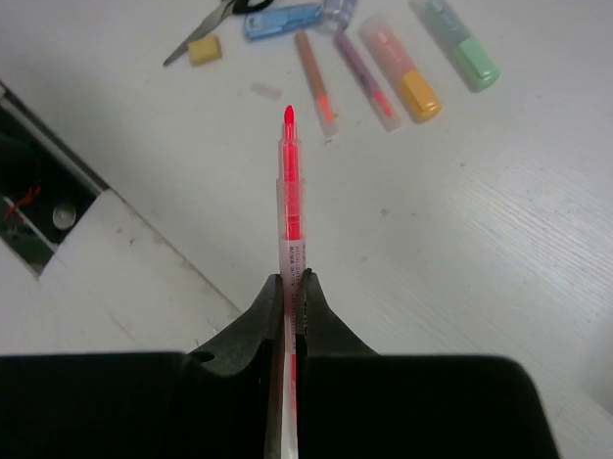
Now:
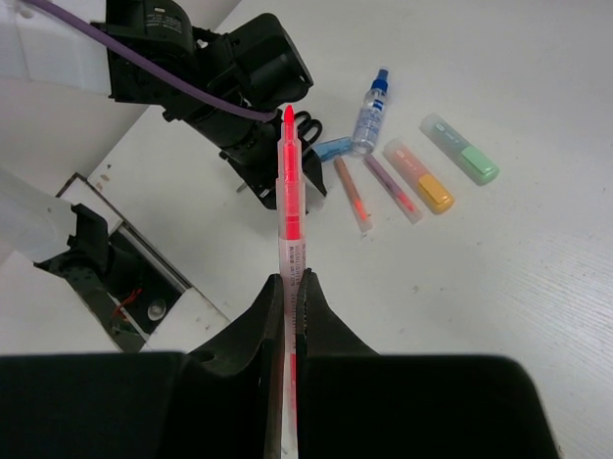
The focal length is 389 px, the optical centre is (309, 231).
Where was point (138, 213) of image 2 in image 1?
[28, 84]
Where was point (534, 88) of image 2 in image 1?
out of view
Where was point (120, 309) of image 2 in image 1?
[16, 211]
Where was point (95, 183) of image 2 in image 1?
out of view
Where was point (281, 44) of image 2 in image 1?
moved
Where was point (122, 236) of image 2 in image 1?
[7, 112]
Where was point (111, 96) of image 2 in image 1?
moved
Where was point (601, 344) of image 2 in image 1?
[570, 286]
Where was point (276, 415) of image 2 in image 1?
on the gripper
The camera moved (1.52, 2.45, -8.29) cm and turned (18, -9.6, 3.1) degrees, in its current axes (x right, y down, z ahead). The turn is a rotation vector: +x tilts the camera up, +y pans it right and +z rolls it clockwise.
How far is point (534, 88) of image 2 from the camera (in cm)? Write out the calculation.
Match in image 1: out of view, so can't triangulate
Depth ≈ 45.6 cm
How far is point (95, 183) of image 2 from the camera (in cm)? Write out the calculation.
Match in image 1: out of view, so can't triangulate
Depth ≈ 70.9 cm
